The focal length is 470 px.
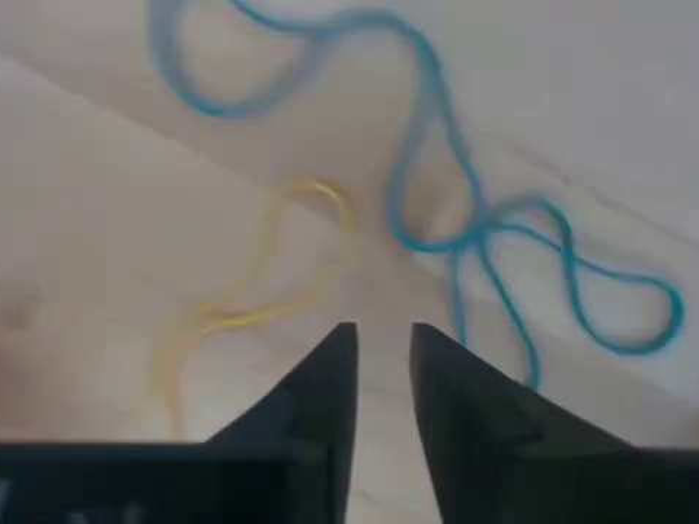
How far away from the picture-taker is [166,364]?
18.1 centimetres

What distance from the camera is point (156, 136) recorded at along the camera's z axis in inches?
6.00

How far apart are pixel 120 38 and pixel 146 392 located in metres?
0.13

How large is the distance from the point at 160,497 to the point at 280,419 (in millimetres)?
27

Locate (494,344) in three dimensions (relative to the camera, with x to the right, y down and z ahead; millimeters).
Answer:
(51, 29, 169)

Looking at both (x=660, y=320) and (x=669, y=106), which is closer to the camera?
(x=669, y=106)

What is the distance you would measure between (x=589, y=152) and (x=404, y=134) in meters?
0.06

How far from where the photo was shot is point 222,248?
0.16m

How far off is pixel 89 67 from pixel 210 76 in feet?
0.13

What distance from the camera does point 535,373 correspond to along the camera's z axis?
0.17m

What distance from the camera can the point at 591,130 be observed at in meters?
0.14

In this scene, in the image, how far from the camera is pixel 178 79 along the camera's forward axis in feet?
0.48

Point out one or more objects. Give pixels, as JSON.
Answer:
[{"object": "yellow band", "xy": [267, 277]}, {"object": "blue band", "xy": [457, 219]}]

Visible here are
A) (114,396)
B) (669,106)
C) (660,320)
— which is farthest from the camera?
(114,396)

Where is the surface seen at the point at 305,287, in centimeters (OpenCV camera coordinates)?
(-1.6, 0.9, 16.6)

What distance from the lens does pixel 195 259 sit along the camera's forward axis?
0.17 m

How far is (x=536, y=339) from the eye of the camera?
0.549 feet

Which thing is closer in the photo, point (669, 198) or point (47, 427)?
point (669, 198)
